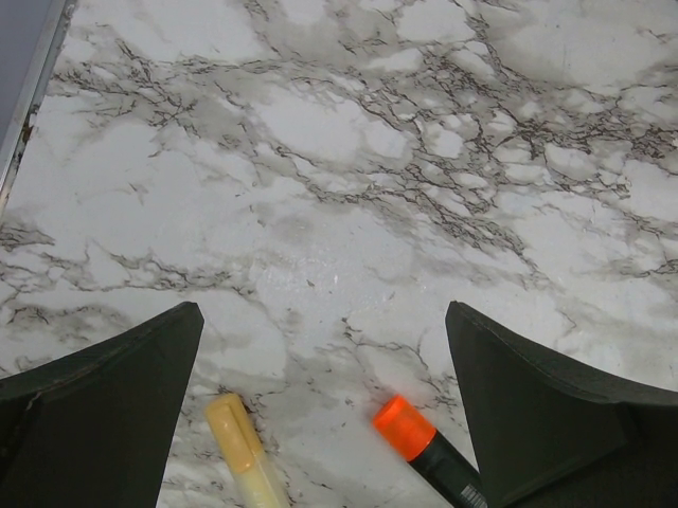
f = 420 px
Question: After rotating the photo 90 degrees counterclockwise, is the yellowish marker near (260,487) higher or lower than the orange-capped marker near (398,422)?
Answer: lower

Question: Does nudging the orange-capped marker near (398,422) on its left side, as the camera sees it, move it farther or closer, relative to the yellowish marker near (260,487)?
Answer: farther

